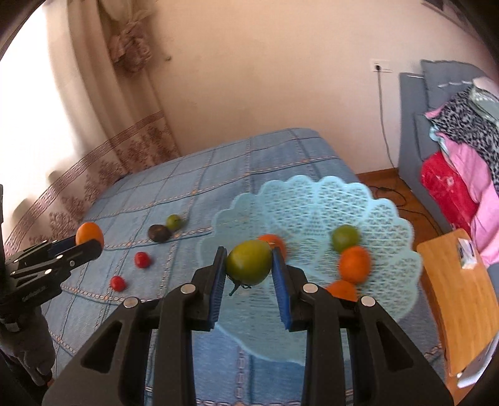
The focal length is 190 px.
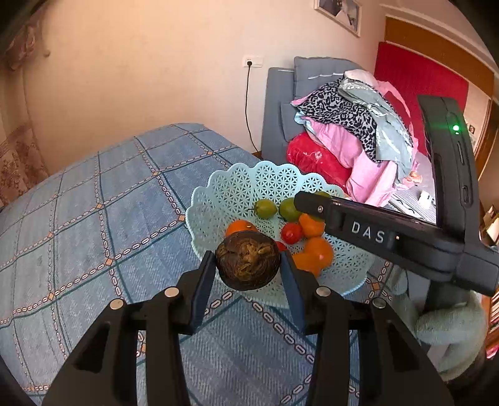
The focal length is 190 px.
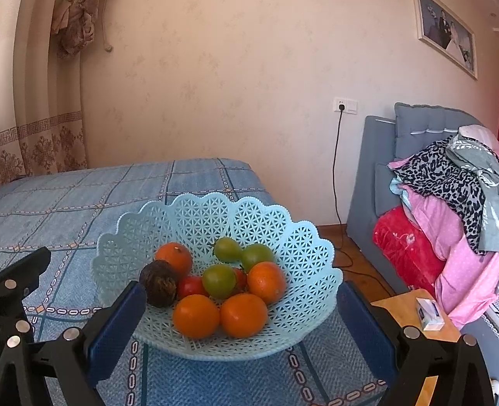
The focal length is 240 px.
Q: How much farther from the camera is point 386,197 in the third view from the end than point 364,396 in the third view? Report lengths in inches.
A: 41.4
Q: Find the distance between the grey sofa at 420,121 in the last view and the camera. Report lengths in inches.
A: 45.9
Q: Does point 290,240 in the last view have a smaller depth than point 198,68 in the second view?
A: yes
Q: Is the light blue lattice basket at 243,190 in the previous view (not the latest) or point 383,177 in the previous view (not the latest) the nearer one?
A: light blue lattice basket at 243,190 in the previous view (not the latest)
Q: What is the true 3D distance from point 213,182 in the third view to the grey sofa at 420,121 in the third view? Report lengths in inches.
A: 56.6
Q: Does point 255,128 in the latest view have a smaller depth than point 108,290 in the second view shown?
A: no
